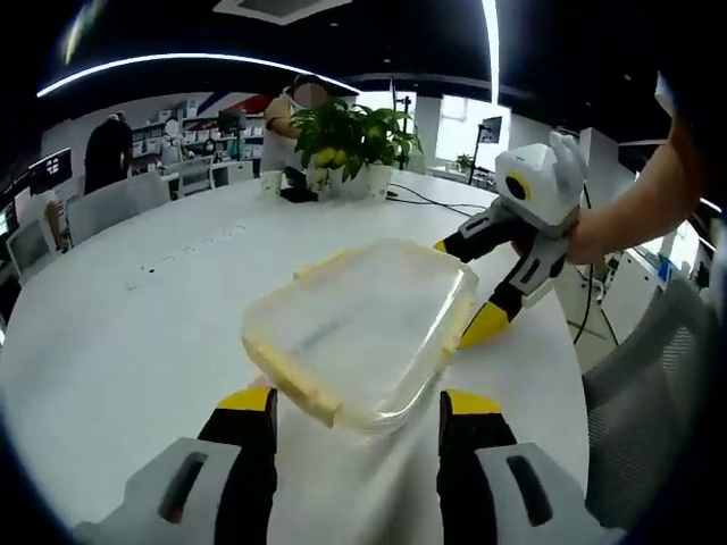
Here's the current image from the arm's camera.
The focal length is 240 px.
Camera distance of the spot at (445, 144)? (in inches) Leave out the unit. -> 179.7
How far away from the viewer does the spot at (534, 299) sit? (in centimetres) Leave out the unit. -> 15.8
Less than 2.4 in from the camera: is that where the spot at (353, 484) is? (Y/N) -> N
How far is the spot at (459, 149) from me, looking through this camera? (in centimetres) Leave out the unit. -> 444.2
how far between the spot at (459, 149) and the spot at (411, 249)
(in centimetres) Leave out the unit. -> 558.9
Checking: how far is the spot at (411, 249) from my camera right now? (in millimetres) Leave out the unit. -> 217
